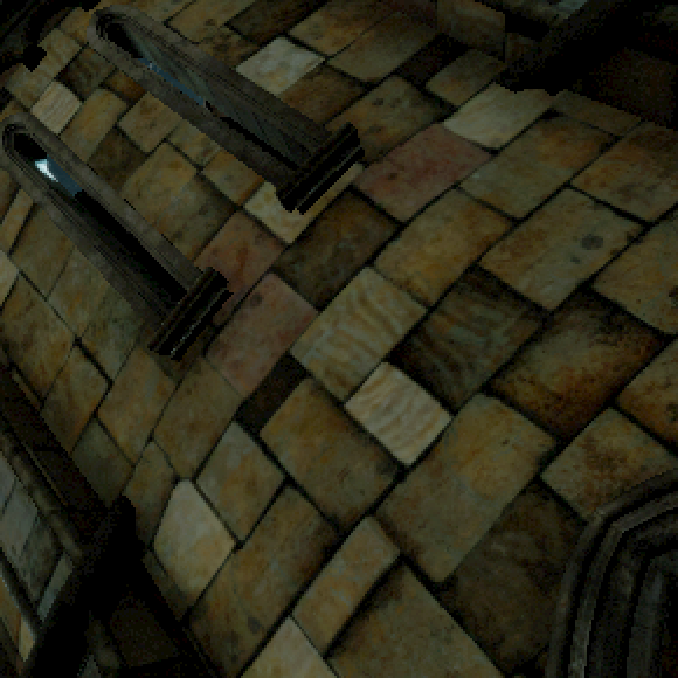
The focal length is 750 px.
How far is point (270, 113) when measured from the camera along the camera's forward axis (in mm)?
4330

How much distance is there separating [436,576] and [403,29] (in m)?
3.17

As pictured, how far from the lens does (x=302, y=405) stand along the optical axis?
342 centimetres

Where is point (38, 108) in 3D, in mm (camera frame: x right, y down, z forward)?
(-2101, -1579, 5255)

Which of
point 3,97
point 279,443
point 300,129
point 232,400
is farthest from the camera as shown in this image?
point 3,97

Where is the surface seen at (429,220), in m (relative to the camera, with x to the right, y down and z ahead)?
(0.41, -0.54, 3.60)

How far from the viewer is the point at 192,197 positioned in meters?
4.28

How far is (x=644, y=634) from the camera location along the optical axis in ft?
8.39

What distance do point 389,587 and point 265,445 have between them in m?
0.92

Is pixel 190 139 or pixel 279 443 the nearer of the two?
pixel 279 443

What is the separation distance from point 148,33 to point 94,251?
1.64 m

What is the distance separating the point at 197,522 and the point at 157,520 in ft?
0.98

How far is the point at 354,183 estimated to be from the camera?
3900 mm

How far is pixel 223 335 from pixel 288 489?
94cm

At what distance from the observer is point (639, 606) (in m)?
2.60

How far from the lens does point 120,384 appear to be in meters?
4.14

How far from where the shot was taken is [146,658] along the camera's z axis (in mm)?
3182

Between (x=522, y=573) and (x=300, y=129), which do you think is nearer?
(x=522, y=573)

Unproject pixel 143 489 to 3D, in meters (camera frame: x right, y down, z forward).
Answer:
(-1.04, 0.81, 3.88)

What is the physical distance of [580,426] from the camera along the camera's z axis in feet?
9.23

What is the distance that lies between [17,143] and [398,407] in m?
3.71

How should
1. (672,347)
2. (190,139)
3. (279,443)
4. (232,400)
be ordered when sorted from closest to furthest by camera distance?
1. (672,347)
2. (279,443)
3. (232,400)
4. (190,139)

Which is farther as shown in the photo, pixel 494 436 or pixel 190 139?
pixel 190 139
